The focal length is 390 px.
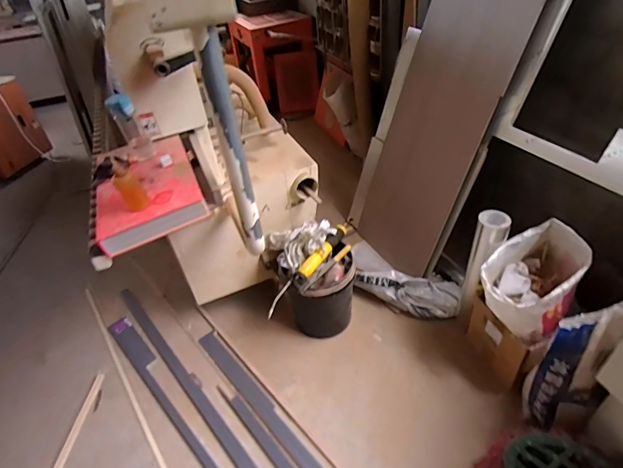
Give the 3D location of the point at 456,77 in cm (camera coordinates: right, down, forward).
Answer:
(60.7, -65.4, 162.7)

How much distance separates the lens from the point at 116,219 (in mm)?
1010

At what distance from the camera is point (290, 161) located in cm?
157.8

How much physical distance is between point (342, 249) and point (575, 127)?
990 mm

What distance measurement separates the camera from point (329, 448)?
1353 mm

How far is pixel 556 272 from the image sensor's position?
1393 mm

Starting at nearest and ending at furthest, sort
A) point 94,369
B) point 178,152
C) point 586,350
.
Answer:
1. point 586,350
2. point 178,152
3. point 94,369

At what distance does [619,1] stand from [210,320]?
6.322 ft

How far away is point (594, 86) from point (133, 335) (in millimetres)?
2157

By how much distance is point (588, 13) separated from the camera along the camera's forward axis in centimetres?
131.5

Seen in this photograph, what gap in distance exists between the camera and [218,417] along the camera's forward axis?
1492 millimetres

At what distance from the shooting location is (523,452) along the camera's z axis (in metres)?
1.109

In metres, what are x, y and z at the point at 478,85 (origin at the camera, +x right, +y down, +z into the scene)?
(0.658, -0.585, 1.535)

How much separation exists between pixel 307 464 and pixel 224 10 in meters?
1.365

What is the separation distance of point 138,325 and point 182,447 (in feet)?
2.136

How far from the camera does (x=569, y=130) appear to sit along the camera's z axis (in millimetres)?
1471

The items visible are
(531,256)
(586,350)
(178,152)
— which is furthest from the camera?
(531,256)

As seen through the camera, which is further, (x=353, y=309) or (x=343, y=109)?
(x=343, y=109)

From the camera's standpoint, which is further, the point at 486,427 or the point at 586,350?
the point at 486,427

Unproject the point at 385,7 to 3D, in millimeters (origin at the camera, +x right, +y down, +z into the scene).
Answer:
(403, -1245, 2139)

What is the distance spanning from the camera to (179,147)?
4.206ft

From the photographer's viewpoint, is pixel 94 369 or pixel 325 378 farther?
pixel 94 369

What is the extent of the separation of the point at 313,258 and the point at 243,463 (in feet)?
2.595
